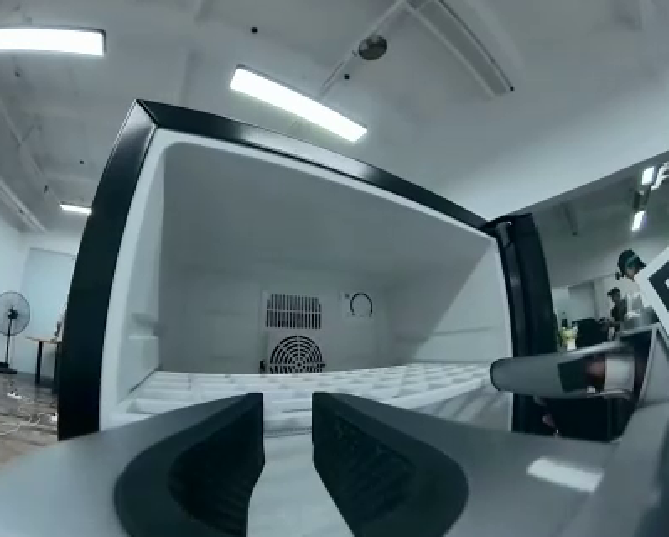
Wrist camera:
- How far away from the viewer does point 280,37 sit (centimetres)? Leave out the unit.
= 180.2
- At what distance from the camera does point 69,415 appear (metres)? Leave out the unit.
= 0.062
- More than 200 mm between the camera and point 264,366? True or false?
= True.
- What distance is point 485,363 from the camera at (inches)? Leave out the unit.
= 11.3
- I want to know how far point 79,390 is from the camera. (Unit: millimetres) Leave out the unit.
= 68
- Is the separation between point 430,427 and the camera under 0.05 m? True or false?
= False.
